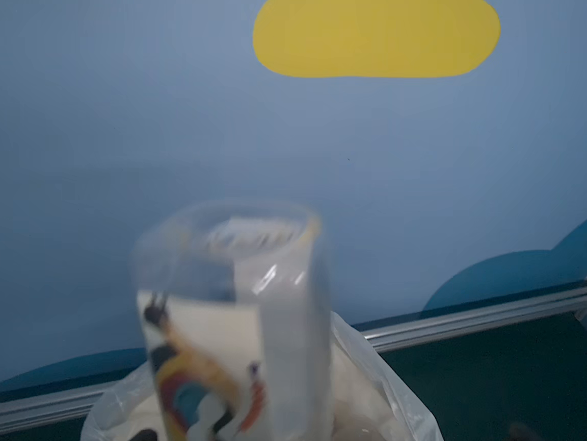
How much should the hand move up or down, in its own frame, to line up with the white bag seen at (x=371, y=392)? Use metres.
In the gripper's frame, the vertical correction needed to align with the white bag seen at (x=371, y=392) is 0.176 metres down.

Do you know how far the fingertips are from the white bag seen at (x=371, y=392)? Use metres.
The white bag seen at (x=371, y=392) sits 0.234 metres from the gripper's fingertips.

